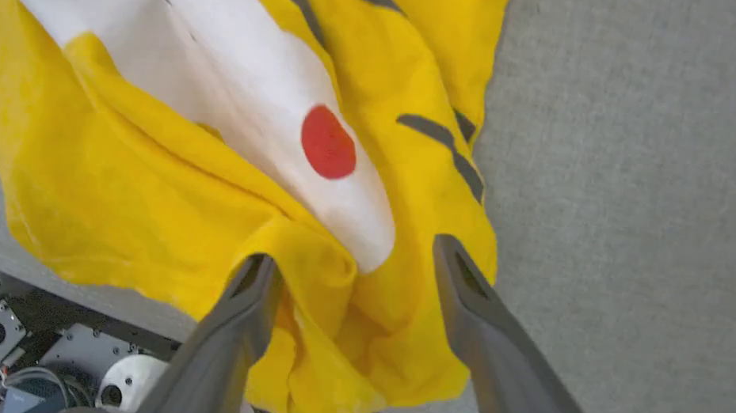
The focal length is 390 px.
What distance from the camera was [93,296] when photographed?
7.29 inches

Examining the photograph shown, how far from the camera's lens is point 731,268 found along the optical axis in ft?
0.460

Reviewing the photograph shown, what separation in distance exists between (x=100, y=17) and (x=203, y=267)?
9.3 cm

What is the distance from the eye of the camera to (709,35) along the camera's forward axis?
0.456 feet

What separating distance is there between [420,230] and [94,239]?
0.438 feet

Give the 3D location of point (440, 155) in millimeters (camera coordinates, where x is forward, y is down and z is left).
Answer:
(125, -16, -23)

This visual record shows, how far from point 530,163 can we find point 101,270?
0.179m

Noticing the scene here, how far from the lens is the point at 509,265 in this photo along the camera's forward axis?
14.7 centimetres

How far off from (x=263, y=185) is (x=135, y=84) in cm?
5.6

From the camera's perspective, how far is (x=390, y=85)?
135mm

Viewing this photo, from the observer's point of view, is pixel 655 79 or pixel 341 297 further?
pixel 655 79

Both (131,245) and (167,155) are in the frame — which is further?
(131,245)

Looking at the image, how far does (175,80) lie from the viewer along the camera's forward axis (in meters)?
0.132

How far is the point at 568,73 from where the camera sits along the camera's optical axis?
0.143 meters

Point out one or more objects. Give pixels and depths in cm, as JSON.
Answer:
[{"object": "garment", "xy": [132, 171], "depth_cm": 14.6}]

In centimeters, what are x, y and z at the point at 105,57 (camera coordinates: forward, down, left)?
(12.2, -4.8, 8.5)

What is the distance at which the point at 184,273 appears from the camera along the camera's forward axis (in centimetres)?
15.3
